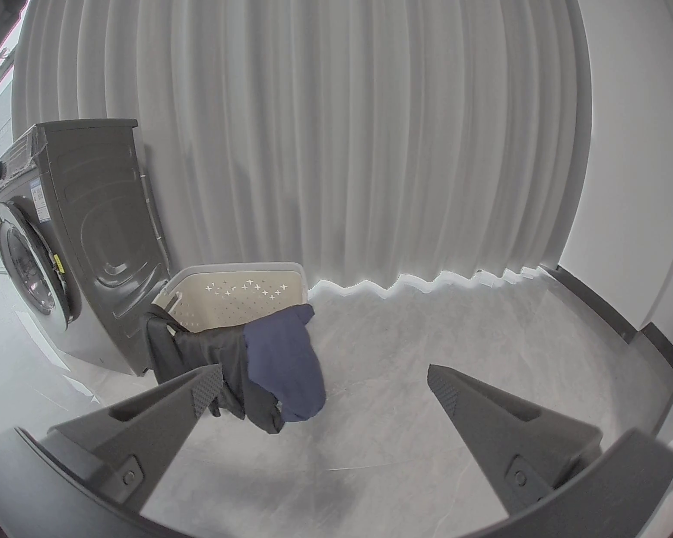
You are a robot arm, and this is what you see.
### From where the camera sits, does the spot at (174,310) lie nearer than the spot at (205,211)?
Yes

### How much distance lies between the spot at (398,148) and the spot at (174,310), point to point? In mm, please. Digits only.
921

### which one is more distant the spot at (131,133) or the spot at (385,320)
spot at (385,320)

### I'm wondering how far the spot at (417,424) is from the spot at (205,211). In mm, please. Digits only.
1055

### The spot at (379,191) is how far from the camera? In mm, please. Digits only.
883

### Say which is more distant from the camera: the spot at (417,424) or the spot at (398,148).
spot at (398,148)

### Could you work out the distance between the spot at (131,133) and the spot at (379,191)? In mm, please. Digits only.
952

